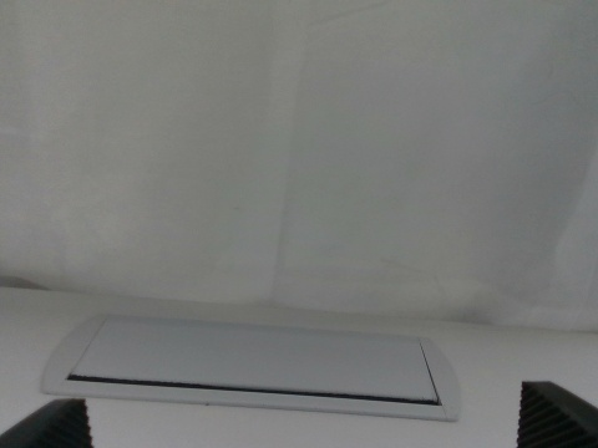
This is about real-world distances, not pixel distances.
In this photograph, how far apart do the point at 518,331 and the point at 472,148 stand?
202 mm

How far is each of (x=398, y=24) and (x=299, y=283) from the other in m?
0.265

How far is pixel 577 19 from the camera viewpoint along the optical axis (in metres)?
0.470

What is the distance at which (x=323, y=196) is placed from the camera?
537mm

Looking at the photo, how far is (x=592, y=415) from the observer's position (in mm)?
97

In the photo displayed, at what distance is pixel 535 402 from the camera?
0.110m

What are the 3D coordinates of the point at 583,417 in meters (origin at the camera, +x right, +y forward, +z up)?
(0.049, 0.096, -0.033)

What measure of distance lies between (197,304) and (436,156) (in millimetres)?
281

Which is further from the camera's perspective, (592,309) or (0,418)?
(592,309)

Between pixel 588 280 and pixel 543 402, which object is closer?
pixel 543 402

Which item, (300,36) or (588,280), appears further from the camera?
(588,280)

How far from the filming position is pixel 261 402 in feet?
1.442

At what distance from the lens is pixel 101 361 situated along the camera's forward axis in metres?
0.470

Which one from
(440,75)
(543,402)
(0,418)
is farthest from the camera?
(440,75)

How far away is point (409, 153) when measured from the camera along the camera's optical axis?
51.9 cm

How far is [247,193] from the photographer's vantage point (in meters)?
0.538

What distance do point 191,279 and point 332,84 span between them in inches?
9.55

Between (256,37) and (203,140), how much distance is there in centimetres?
10.3

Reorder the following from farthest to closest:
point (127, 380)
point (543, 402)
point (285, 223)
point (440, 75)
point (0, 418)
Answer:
point (285, 223) > point (440, 75) > point (127, 380) > point (0, 418) > point (543, 402)

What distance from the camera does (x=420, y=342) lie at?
0.538 m

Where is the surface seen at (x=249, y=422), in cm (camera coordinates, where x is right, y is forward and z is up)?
(-3.6, 41.9, -14.7)

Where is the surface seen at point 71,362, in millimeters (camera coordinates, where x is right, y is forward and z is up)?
(-184, 465, -113)

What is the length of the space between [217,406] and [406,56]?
0.326 metres
